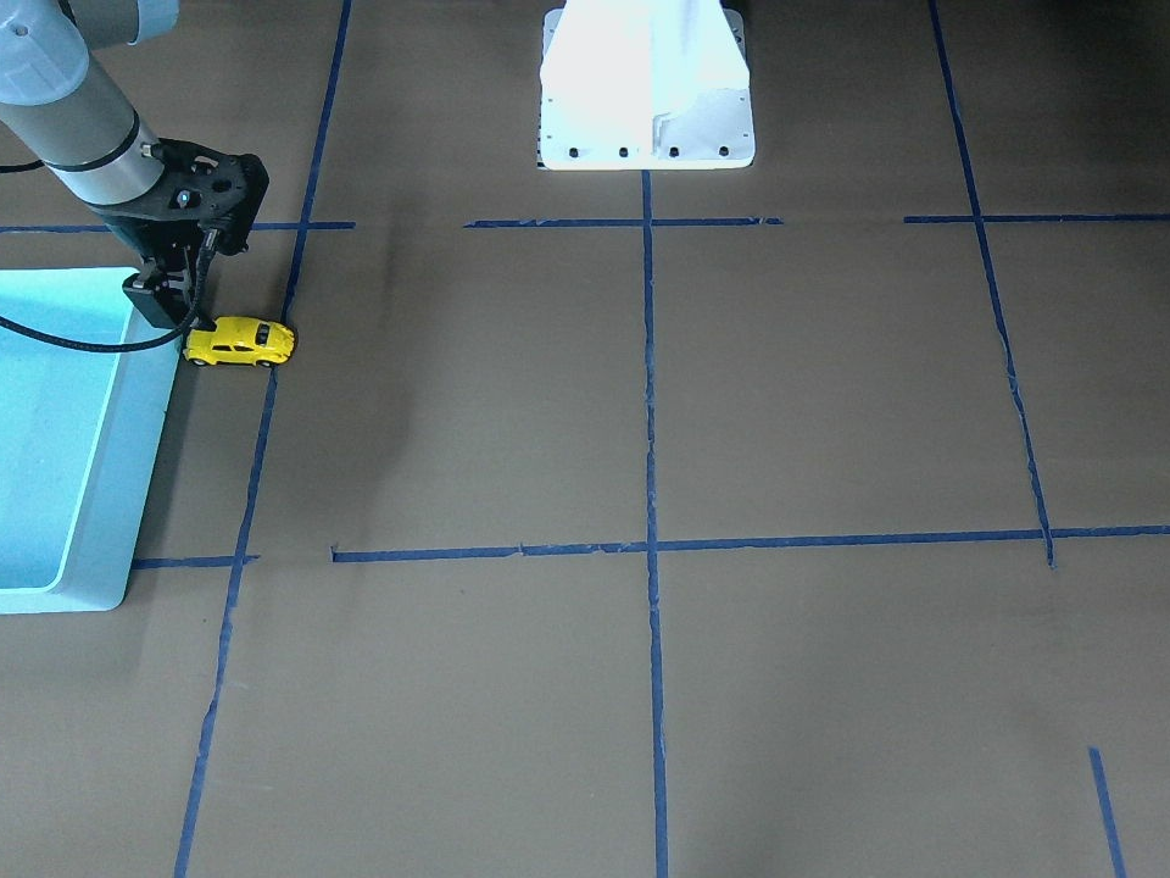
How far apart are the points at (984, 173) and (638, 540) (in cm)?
63.7
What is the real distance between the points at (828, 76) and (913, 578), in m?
0.68
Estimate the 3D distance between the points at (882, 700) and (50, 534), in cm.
80.7
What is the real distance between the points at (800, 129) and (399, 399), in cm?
59.1
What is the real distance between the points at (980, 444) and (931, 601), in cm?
18.2
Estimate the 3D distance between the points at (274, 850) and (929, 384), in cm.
76.2
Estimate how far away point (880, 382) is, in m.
0.92
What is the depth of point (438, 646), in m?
0.79
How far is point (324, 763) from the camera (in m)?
0.74
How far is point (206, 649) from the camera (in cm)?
78.0
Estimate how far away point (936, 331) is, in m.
0.96
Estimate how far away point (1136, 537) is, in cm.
85.4
